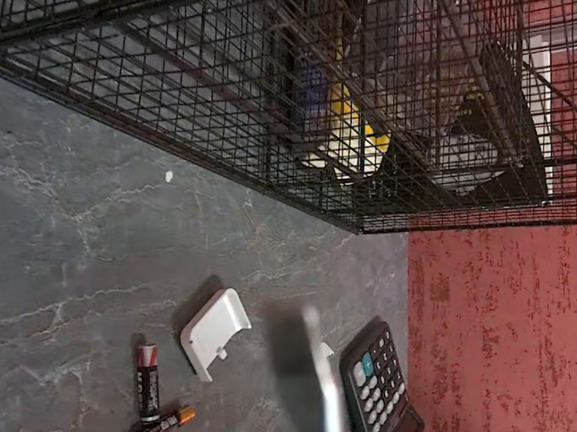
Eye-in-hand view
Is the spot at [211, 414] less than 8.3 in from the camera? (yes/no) no
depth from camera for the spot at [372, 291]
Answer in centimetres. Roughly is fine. roughly 61 cm
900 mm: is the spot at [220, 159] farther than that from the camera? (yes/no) no
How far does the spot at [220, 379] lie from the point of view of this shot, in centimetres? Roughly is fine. roughly 37 cm
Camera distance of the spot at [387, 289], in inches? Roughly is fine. roughly 26 in
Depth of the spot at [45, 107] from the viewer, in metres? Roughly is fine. roughly 0.29 m
